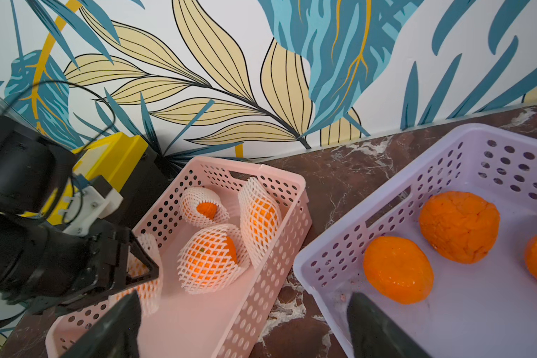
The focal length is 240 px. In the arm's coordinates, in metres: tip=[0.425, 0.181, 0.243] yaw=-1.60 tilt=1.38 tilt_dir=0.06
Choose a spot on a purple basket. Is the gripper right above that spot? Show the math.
Purple basket: at (367, 217)
Going straight down, the gripper lands: below the image
Error right in the image ≈ 0.081 m
Error up in the image ≈ 0.128 m
Image right, in the arm's axes = (cos(yaw), sin(yaw)) = (cos(-1.60), sin(-1.60)) = (-0.029, -1.000)
Image up, in the arm's axes = (-sin(yaw), cos(yaw)) = (1.000, -0.029)
Move = error right × image right + error up × image up = 0.081 × (-0.029, -1.000) + 0.128 × (1.000, -0.029) = (0.126, -0.085) m
Goal = tip + move = (0.425, 0.181) + (0.126, -0.085) = (0.551, 0.096) m
Distance to move = √(0.126² + (-0.085)²) = 0.152 m
Lined up (within 0.02 m)? 0.152 ≥ 0.02, so no
